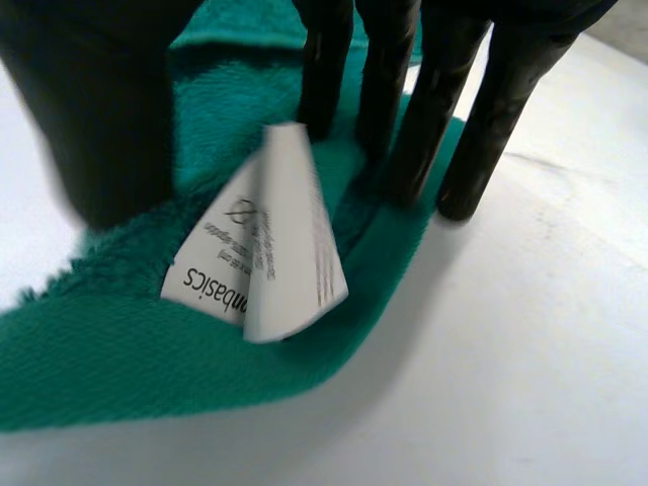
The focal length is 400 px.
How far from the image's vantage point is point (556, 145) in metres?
0.265

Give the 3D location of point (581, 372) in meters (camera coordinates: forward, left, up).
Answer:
(0.139, -0.092, -0.047)

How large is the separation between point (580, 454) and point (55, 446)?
14.2 cm

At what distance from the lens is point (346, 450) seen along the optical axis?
10.2cm

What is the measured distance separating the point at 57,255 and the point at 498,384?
14.3 centimetres

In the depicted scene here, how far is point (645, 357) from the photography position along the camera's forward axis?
0.153 meters

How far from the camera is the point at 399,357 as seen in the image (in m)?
0.123

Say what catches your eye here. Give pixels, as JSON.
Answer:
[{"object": "white care label", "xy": [268, 238]}]

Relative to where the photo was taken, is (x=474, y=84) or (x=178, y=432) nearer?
(x=178, y=432)

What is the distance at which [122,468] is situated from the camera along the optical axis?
0.293ft

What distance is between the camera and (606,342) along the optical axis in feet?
0.499

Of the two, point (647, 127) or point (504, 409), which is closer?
point (504, 409)

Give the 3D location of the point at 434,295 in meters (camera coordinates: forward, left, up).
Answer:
(0.144, -0.041, -0.020)

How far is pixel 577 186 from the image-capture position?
23.4cm

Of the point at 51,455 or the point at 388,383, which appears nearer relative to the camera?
the point at 51,455

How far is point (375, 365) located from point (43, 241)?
0.109m

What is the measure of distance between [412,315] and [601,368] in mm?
74

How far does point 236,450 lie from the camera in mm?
96
